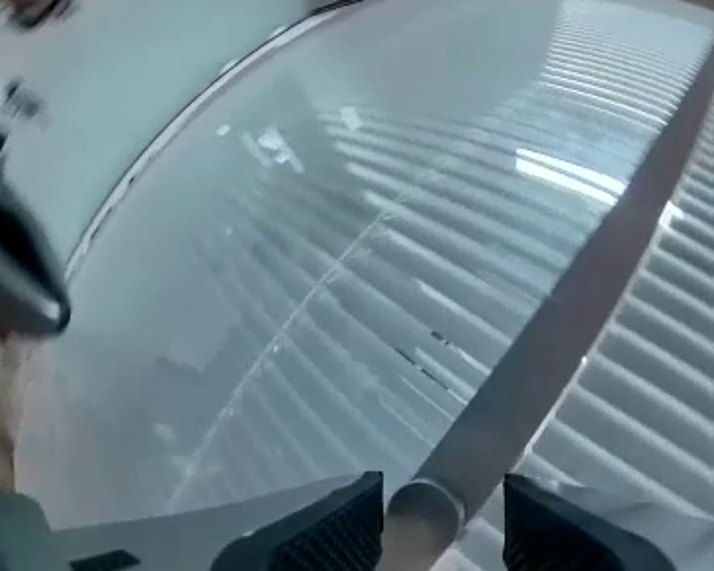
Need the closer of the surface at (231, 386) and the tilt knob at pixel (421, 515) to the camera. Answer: The tilt knob at pixel (421, 515)
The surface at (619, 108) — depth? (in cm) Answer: 17.6 cm
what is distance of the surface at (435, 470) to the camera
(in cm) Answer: 11.6 cm
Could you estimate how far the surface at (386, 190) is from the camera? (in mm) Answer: 247 mm
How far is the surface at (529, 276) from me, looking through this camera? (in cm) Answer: 14.7 cm
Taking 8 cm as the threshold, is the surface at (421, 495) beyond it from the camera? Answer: Yes
